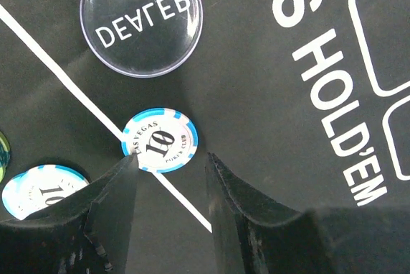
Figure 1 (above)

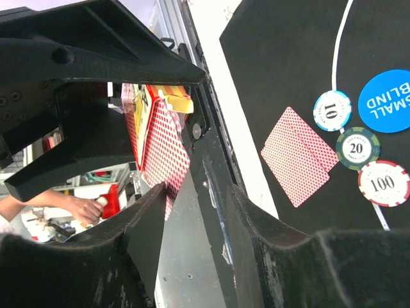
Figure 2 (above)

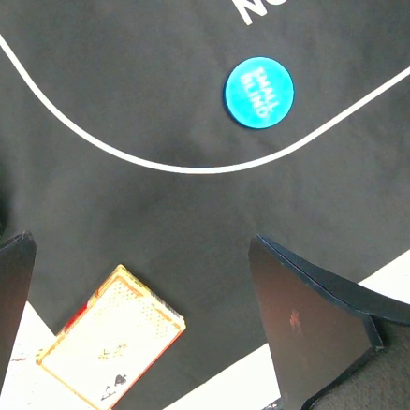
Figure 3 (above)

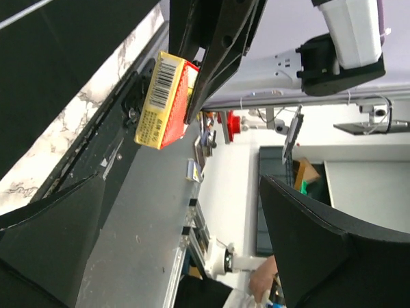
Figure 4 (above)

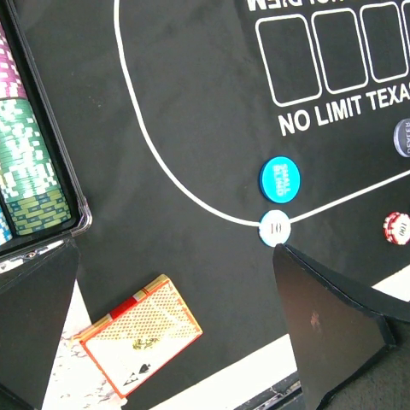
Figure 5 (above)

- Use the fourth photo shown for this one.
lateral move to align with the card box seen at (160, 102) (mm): left by 16
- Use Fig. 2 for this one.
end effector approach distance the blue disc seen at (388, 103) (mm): 81
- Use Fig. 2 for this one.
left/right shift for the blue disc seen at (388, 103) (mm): right by 154
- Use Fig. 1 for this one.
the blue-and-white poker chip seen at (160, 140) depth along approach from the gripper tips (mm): 7
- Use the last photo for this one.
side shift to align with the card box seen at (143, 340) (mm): left by 34
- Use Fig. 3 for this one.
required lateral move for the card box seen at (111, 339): left
